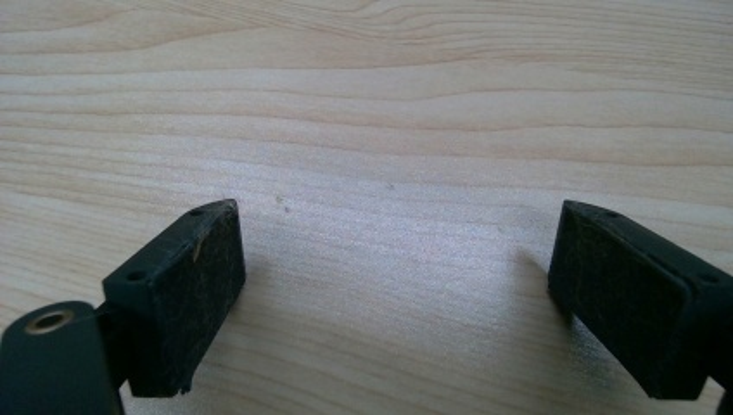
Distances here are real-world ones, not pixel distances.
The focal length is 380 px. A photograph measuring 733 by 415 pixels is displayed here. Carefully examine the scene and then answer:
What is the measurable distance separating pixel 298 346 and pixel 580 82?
0.129 m

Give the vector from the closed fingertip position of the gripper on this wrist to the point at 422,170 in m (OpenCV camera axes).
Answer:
(0.009, -0.018, 0.004)

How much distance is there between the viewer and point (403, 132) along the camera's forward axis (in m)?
0.123

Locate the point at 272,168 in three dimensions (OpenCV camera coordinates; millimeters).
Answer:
(-29, -12, 116)

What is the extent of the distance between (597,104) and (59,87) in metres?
0.188

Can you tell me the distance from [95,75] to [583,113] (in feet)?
0.563

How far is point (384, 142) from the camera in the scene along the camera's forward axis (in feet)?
0.397

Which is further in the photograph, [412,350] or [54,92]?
[54,92]

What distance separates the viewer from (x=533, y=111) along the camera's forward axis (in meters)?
0.127

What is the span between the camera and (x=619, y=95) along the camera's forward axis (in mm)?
131

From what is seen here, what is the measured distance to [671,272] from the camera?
6.2 centimetres

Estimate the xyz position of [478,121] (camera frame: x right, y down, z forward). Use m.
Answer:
(0.037, -0.028, 0.125)

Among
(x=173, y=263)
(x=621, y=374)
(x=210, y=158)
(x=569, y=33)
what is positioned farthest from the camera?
(x=569, y=33)

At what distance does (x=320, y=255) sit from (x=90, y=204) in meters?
0.071

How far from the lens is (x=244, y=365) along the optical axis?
9.1 centimetres

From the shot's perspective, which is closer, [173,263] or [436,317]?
[173,263]

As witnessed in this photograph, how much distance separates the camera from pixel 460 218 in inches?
4.30

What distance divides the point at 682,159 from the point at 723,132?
21mm

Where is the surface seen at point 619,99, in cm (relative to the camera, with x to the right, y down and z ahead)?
(8.9, -3.8, 13.0)

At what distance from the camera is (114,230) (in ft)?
0.350

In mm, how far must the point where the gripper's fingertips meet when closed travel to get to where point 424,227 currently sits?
9

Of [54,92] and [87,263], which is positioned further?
[54,92]

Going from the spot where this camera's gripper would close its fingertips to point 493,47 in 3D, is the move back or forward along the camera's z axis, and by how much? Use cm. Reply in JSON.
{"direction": "forward", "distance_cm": 2.9}

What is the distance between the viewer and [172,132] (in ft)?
0.402

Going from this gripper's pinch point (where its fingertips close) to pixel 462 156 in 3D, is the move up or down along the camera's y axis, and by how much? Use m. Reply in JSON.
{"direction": "up", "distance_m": 0.023}

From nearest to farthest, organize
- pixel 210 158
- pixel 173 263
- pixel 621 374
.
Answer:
pixel 173 263, pixel 621 374, pixel 210 158
